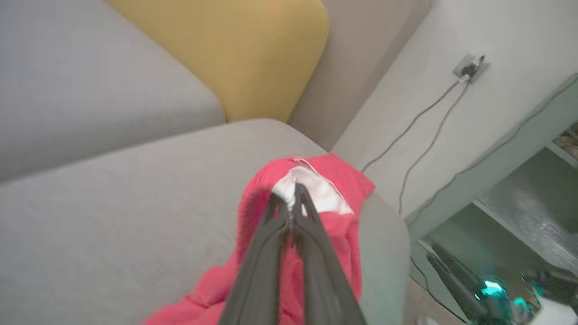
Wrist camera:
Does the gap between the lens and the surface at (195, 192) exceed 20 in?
No
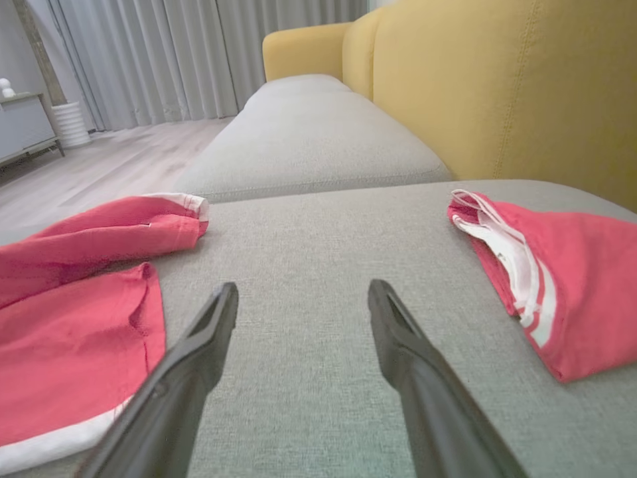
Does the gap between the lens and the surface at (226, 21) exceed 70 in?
Yes
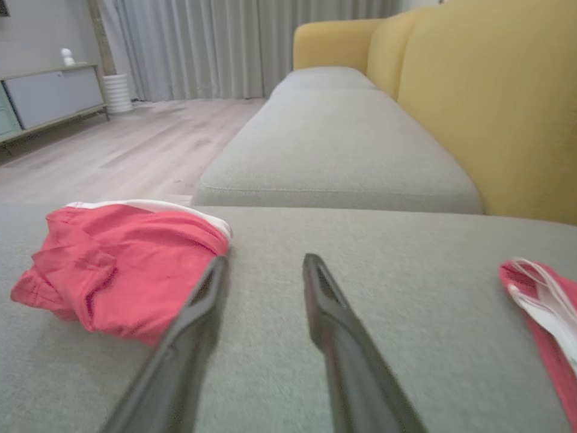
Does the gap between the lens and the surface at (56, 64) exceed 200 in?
No
